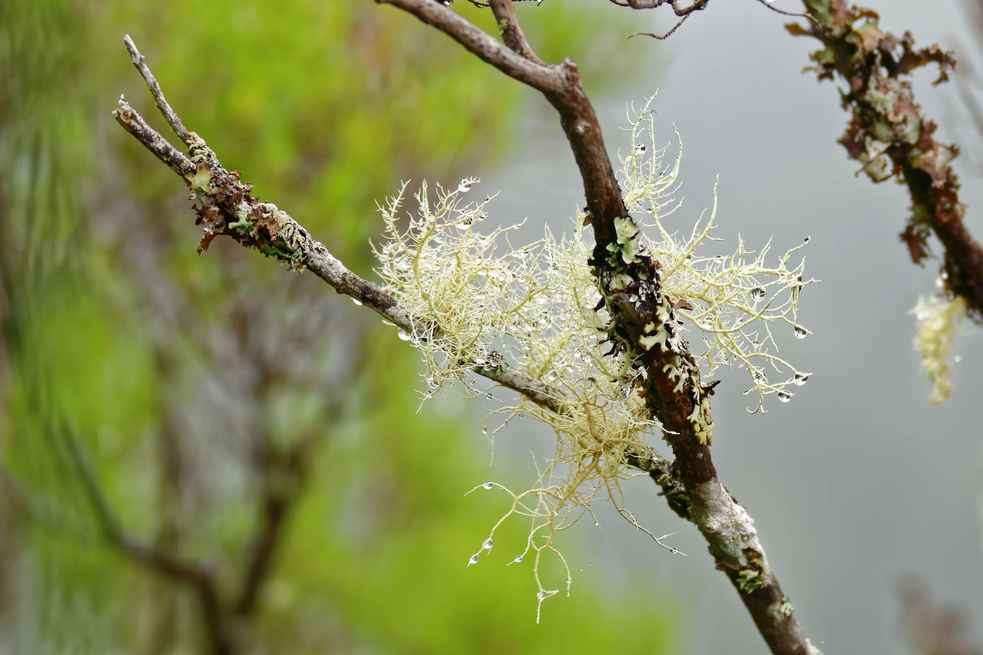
Prompt: How wide is the yellowish lichen clump located at (x=568, y=326), for grasping purposes?
(A) 0.060 metres (B) 0.095 metres
Response: (B)

Prompt: How far apart, point to point, are the tree branch located at (x=329, y=263) and the thin twig located at (x=156, y=91)?
(A) 0.091 metres (B) 0.046 metres
Response: (B)

Prompt: What's the biggest dimension of the thin twig located at (x=156, y=91)?
Response: 0.022 metres

